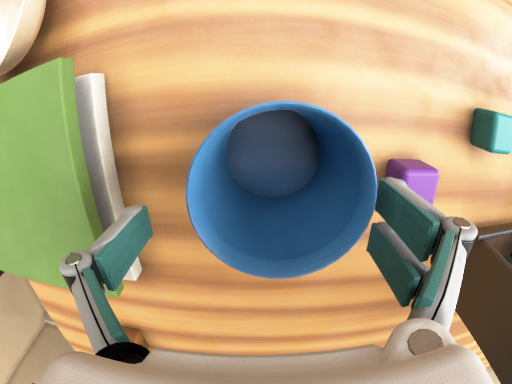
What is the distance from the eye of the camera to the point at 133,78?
0.521ft

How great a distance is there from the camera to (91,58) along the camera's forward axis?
15.1 cm

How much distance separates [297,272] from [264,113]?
10.5cm

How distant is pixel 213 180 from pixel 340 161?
7.0cm

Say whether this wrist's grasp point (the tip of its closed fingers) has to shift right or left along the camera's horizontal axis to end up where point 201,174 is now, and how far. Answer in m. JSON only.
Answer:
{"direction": "left", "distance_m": 0.026}

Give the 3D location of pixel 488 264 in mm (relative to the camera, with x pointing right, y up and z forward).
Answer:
(222, -69, 165)

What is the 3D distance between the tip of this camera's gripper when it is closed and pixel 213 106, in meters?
0.089

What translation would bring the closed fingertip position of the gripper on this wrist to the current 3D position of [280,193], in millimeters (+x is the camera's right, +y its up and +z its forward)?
(15, 13, 59)

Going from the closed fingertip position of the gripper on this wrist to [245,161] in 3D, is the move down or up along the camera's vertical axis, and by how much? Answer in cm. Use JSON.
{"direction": "up", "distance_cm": 3.6}

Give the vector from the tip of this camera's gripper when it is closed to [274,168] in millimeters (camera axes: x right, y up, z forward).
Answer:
(10, 31, 52)

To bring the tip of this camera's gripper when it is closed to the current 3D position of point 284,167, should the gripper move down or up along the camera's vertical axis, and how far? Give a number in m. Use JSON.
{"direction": "up", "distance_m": 0.032}

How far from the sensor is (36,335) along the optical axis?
1233 millimetres

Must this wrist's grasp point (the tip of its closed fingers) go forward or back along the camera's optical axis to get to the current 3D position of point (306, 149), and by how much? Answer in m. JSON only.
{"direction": "forward", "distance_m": 0.046}

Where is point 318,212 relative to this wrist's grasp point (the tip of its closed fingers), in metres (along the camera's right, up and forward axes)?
(0.034, 0.002, 0.017)

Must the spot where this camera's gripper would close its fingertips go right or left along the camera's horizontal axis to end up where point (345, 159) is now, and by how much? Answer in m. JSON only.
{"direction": "right", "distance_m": 0.042}

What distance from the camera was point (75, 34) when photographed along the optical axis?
141 mm

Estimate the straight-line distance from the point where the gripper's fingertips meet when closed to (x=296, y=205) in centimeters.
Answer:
4.7

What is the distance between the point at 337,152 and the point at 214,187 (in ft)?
0.229

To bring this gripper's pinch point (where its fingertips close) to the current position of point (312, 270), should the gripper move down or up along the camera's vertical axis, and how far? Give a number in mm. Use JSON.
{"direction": "down", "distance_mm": 23}

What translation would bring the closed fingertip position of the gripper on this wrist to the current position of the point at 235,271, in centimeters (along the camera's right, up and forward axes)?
(-2.1, -5.7, 9.2)
